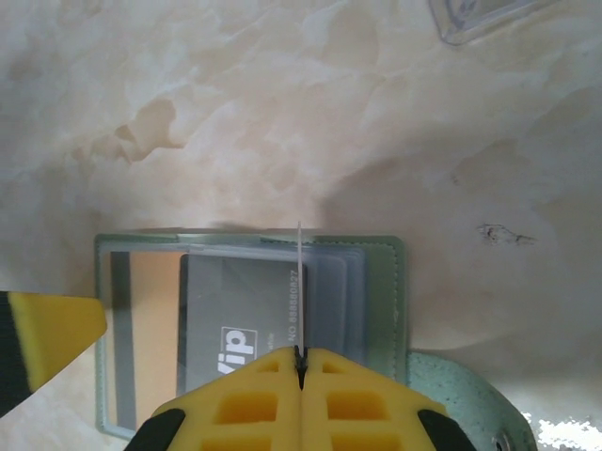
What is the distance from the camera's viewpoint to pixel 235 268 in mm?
151

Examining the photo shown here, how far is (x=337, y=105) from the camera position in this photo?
14.1 cm

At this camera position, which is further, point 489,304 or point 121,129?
point 121,129

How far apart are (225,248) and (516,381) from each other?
4.54 inches

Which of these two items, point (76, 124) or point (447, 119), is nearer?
point (447, 119)

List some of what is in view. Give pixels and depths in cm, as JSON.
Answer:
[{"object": "tan credit card", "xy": [150, 318], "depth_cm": 16.9}, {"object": "thin light grey card", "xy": [299, 282], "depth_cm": 13.5}, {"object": "sage-green card holder", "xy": [381, 282], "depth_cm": 13.2}]

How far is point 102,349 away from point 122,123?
4.54 inches

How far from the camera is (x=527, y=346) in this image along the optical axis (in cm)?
11.7

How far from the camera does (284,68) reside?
15.0cm

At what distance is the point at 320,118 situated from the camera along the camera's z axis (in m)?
0.144

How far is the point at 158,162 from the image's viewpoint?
0.585 feet

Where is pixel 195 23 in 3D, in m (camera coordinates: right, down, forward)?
(-0.049, -0.095, 0.168)

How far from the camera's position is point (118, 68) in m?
0.188

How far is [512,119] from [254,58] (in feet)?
0.336

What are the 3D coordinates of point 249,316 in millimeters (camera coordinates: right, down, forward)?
(-21, 35, 149)

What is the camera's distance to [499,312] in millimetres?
120

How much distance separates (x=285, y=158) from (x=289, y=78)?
0.032 meters
